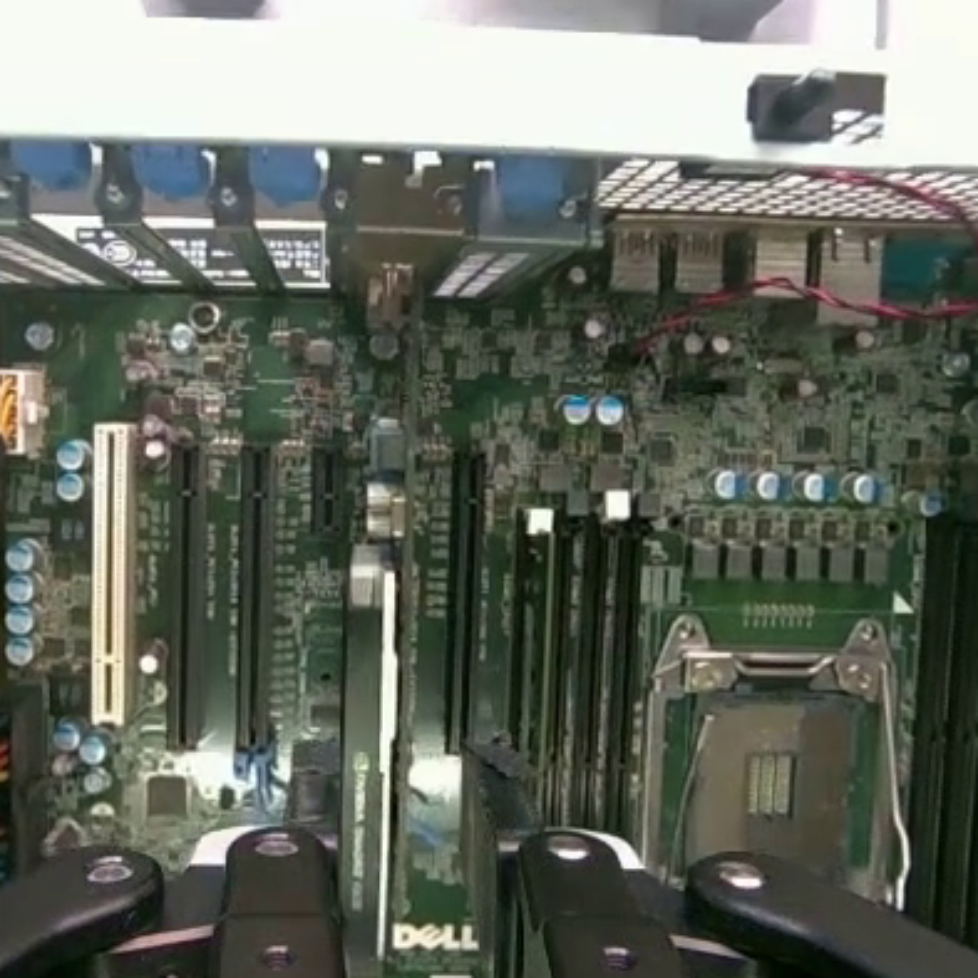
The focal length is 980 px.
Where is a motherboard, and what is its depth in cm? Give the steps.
Position in the image: (611, 534)
Opposite edges: (21, 685), (955, 598)
Size in pixels = sqrt((955 - 21)^2 + (685 - 598)^2) = 938 px
Real size ≈ 28.0 cm
Distance from the camera = focal length * real size / size in pixels = 980 * 28.0 / 938 = 29.3 cm
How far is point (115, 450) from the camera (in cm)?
27.4
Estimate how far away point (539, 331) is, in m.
0.29
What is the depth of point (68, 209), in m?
0.18
